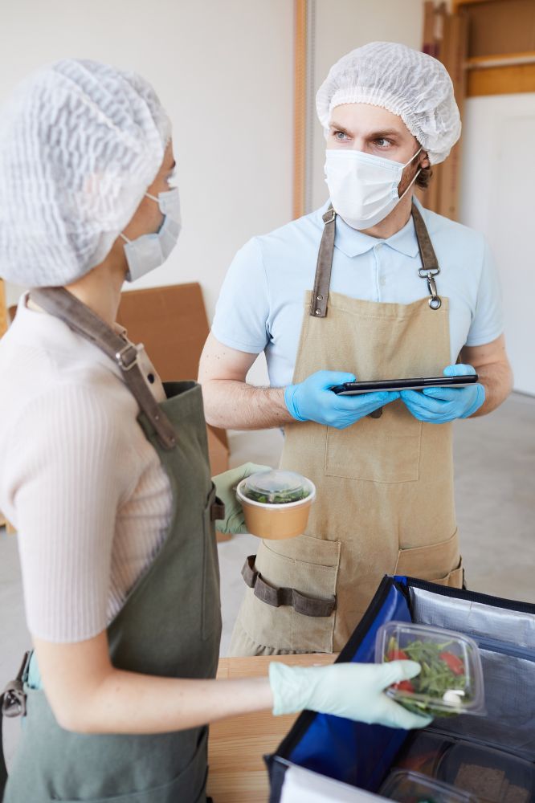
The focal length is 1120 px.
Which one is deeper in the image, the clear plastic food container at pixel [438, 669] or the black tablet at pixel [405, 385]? the black tablet
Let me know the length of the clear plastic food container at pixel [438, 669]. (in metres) I'd say 0.162 metres.
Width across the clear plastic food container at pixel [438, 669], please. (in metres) The clear plastic food container at pixel [438, 669]: about 0.113 metres.
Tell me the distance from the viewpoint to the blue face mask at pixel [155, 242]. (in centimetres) Looks like 137.7 centimetres.
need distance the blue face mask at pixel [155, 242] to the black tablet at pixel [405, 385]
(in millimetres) Roughly 534 millimetres.
